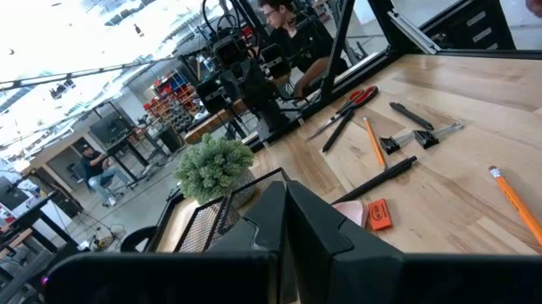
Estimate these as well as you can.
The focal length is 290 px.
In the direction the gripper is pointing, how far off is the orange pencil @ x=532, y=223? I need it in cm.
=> 9.4 centimetres
